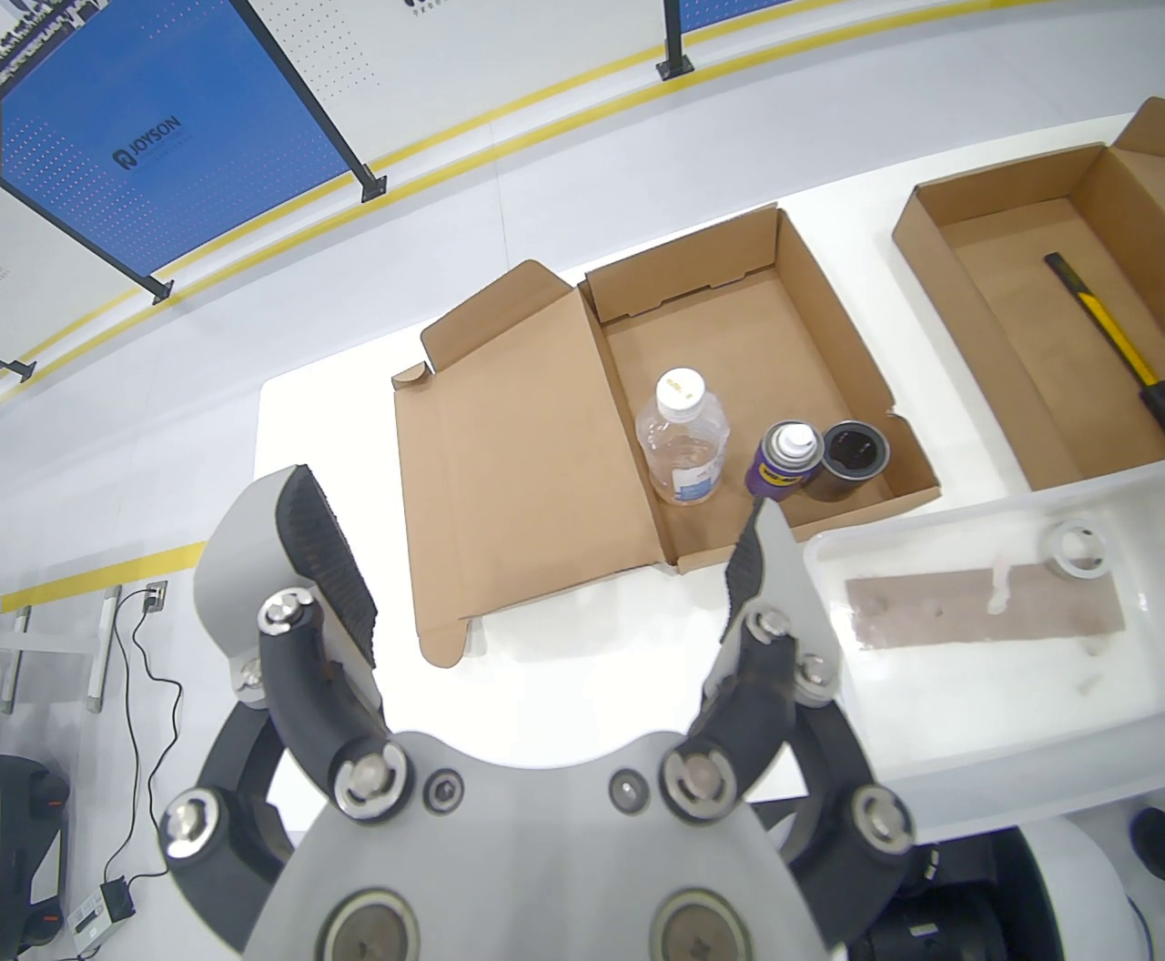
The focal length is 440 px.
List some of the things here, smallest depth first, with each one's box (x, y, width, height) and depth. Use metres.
- clear plastic bottle: [636, 368, 94, 137], 0.300 m
- purple spray can: [745, 420, 79, 81], 0.321 m
- open cardboard box: [393, 207, 545, 459], 0.447 m

